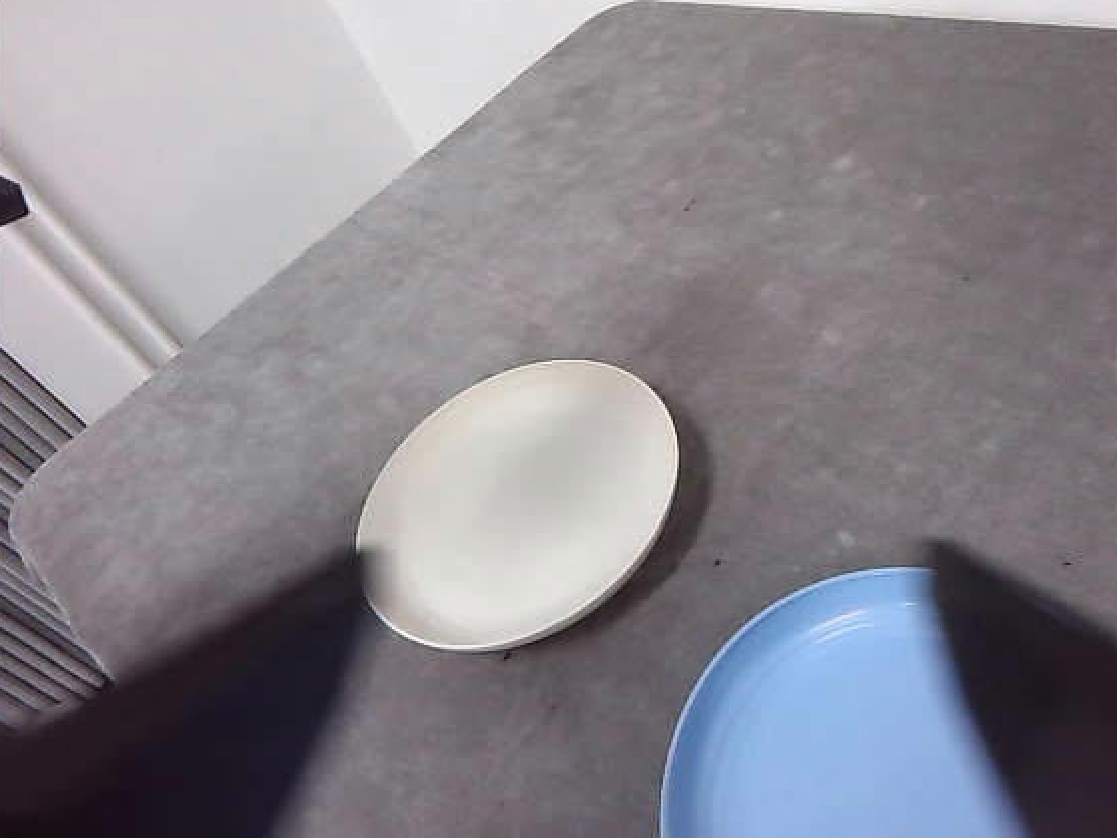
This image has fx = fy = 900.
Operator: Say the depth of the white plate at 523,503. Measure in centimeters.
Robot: Estimated at 54.9 cm.
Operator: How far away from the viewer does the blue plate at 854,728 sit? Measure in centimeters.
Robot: Its depth is about 39.2 cm.
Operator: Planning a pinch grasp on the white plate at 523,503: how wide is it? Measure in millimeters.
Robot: Best guess: 200 mm.
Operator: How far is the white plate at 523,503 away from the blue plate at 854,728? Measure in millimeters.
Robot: ~238 mm
